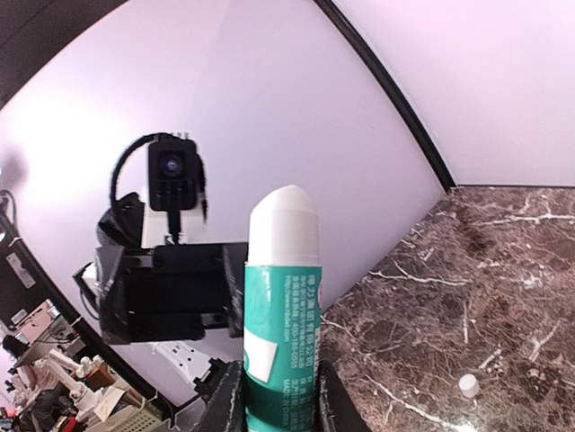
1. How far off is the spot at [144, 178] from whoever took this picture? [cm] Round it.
63
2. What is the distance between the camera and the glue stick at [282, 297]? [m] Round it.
0.08
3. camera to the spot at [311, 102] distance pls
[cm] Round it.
72
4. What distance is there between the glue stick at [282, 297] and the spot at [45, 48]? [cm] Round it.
88
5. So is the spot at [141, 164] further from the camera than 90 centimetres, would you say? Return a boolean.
False
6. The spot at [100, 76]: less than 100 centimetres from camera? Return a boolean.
True
